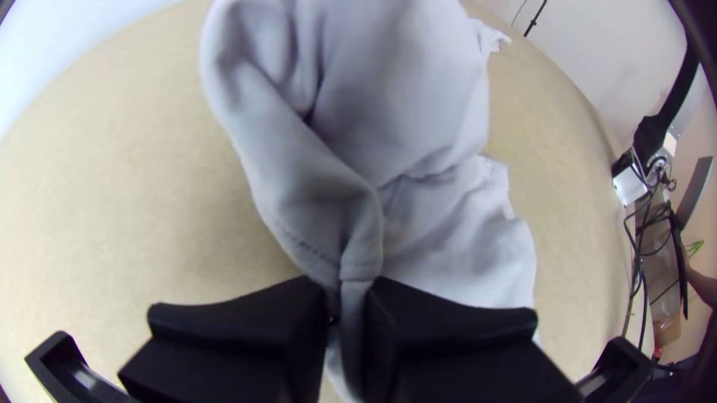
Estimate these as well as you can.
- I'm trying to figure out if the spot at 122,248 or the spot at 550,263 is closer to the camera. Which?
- the spot at 122,248
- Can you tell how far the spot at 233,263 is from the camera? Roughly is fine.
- approximately 118 mm
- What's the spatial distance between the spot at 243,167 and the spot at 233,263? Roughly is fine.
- approximately 55 mm
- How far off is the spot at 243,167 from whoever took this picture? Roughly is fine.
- approximately 141 mm
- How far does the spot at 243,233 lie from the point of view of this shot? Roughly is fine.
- approximately 125 mm
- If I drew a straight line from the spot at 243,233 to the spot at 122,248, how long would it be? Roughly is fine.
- approximately 79 mm
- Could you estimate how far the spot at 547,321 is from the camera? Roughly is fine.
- approximately 129 mm
